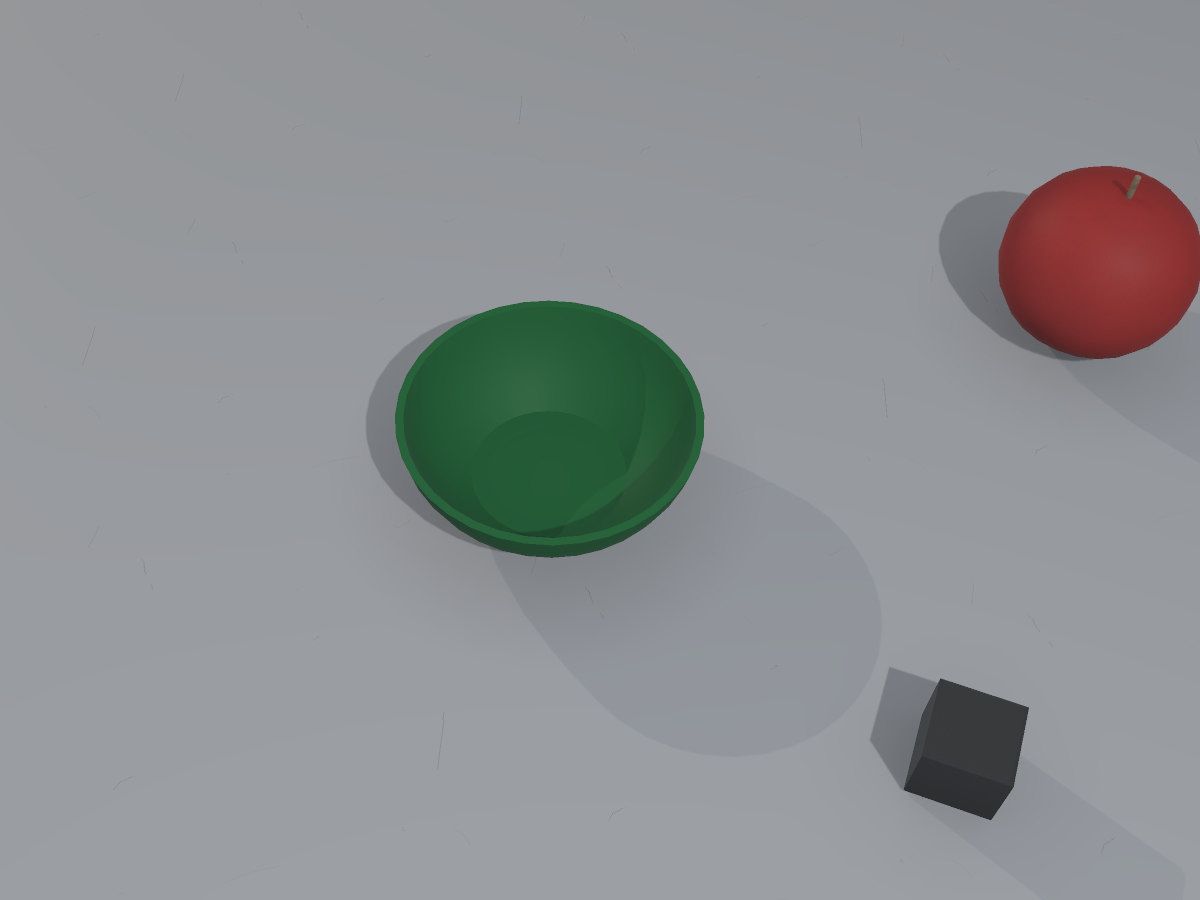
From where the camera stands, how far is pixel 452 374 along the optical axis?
0.537 meters

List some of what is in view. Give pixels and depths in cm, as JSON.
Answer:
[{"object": "block", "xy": [967, 749], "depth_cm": 44.8}]

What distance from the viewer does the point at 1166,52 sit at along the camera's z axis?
28.13 inches

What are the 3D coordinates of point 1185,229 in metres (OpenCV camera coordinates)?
(0.225, -0.085, 0.543)

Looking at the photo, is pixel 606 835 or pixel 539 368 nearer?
pixel 606 835

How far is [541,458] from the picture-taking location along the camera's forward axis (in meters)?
0.541

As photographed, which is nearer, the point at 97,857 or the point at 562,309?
the point at 97,857

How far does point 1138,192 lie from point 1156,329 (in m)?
0.054

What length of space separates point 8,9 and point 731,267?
0.385 meters

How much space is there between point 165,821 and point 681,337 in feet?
0.901

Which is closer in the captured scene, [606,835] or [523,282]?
[606,835]

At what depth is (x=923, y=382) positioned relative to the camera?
1.894ft

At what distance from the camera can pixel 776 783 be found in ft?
1.543

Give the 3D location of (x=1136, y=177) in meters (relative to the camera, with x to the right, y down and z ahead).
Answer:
(0.203, -0.103, 0.535)

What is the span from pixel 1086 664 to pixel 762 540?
0.403 feet

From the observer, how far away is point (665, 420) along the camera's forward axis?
0.534 m

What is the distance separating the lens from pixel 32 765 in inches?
18.24

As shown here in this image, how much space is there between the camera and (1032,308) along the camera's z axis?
0.559m
